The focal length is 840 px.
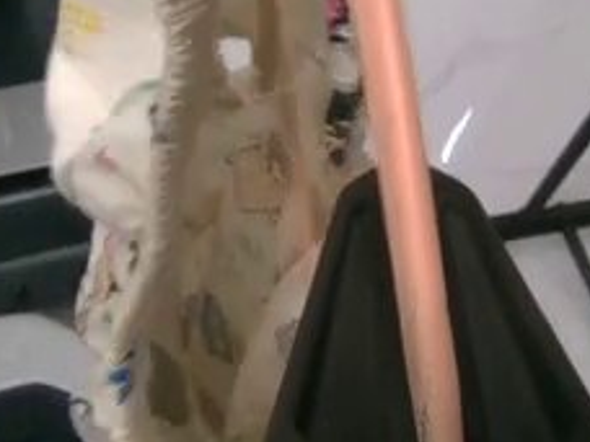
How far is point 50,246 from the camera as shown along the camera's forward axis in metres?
0.402

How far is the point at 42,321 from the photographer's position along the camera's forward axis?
1.220ft

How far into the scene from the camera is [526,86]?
144.0 centimetres

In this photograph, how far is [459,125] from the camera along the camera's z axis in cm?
137.8

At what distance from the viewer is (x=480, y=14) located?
1.509 metres

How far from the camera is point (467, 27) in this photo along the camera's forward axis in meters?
1.491

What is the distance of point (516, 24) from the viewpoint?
1.510 meters
